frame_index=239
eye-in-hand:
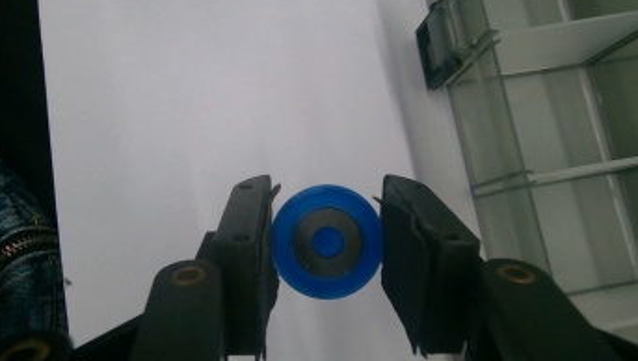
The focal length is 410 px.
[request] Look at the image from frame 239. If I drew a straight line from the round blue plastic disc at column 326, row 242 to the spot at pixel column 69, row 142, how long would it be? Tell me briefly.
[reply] They're about 13.0 cm apart.
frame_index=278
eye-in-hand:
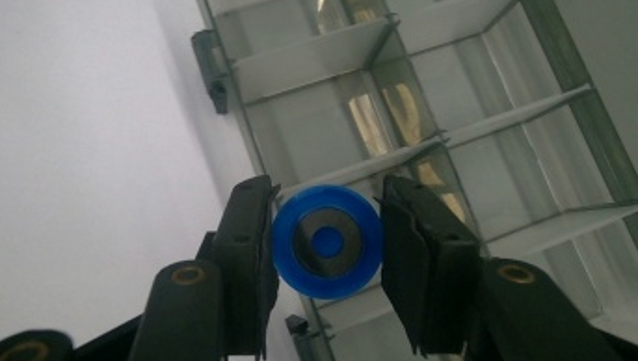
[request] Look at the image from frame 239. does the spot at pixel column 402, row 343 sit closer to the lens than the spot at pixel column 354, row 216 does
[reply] no
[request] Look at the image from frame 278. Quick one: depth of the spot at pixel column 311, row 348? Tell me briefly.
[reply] Depth: 13.5 cm.
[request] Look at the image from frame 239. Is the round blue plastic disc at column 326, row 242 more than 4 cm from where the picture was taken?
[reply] yes
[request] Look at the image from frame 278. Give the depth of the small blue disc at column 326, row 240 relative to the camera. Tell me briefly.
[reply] About 9.0 cm.
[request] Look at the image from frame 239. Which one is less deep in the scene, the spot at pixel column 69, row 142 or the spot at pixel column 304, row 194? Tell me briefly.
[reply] The spot at pixel column 304, row 194 is nearer.
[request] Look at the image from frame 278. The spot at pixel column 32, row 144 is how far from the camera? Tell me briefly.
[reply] 16.6 cm from the camera.
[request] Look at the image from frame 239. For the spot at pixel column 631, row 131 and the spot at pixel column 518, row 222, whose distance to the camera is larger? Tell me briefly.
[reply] The spot at pixel column 631, row 131, I'd say.
